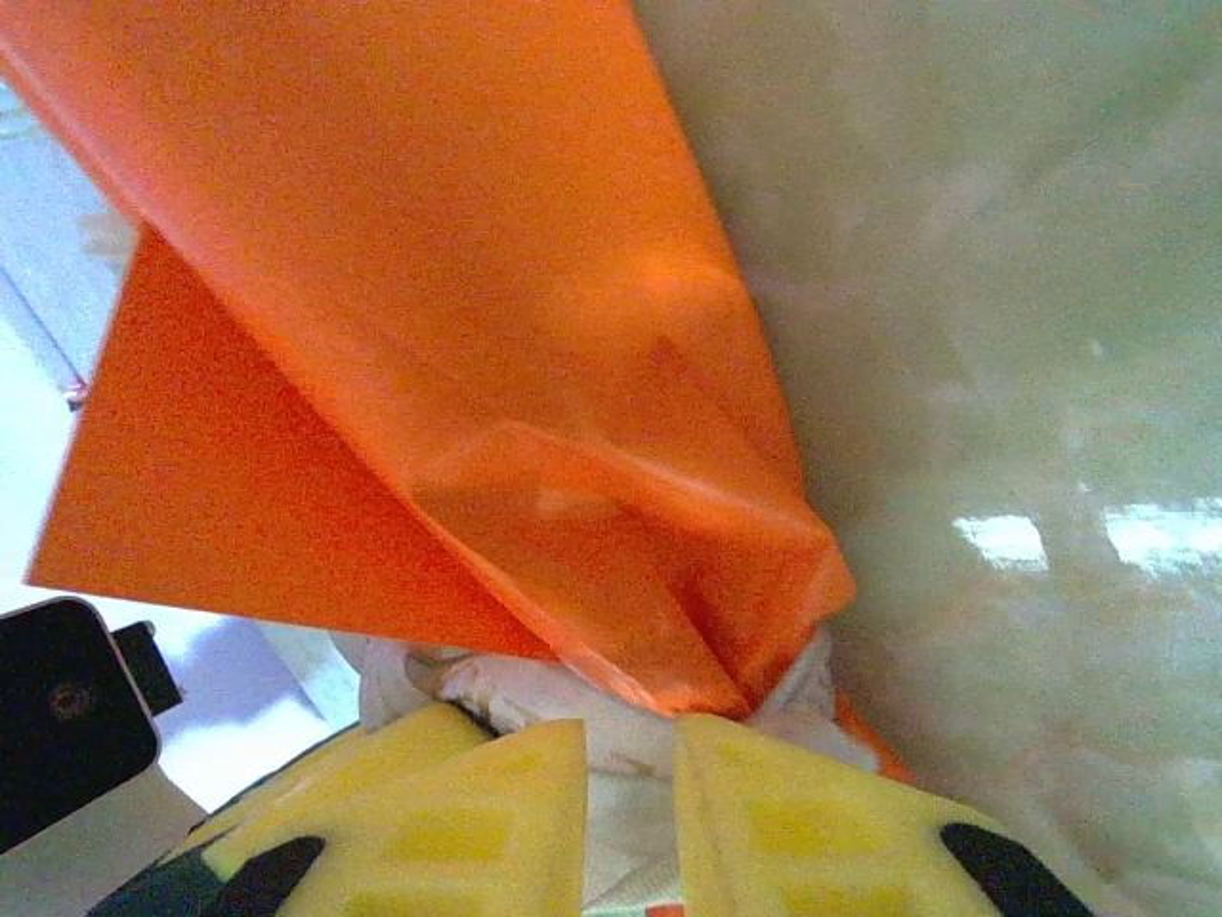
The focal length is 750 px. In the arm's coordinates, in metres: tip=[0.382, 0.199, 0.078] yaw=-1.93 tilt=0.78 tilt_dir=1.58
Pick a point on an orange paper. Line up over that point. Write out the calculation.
Orange paper: pixel (461, 287)
Where the gripper would land: (790, 581)
Offset right in the image ~ -0.031 m
Offset up in the image ~ 0.050 m
Image right, in the arm's axes = (cos(yaw), sin(yaw)) = (cos(-1.93), sin(-1.93)) = (-0.352, -0.936)
Image up, in the arm's axes = (-sin(yaw), cos(yaw)) = (0.936, -0.352)
Move = offset right * image right + offset up * image up = -0.031 * (-0.352, -0.936) + 0.050 * (0.936, -0.352) = (0.058, 0.011) m
Target = tip + move = (0.382, 0.199) + (0.058, 0.011) = (0.440, 0.210) m
Distance to move = sqrt(0.058**2 + 0.011**2) = 0.059 m
Lined up to begin with (within 0.02 m)? 0.059 >= 0.02, so no
